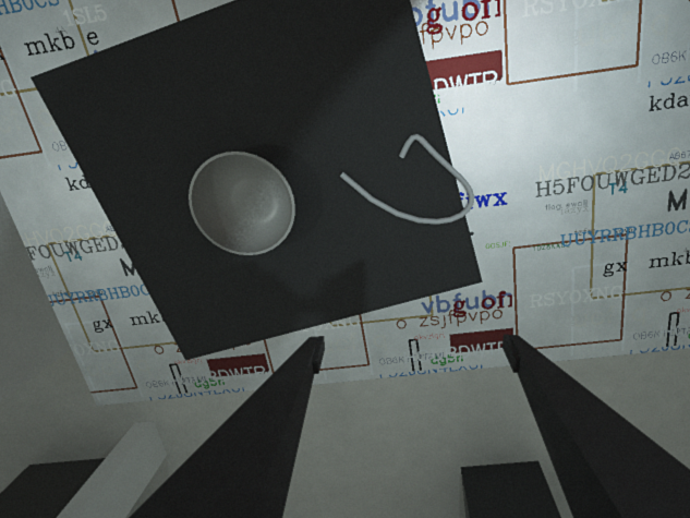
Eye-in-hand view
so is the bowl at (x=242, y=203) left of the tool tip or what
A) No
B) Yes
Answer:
B) Yes
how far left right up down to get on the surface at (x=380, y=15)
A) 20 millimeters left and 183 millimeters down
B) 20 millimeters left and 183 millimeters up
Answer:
B) 20 millimeters left and 183 millimeters up
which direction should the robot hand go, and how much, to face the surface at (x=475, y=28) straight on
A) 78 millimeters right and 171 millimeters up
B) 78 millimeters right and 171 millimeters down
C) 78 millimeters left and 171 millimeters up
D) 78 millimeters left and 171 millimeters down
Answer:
A) 78 millimeters right and 171 millimeters up
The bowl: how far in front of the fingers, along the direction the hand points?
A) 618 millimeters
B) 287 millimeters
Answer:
B) 287 millimeters
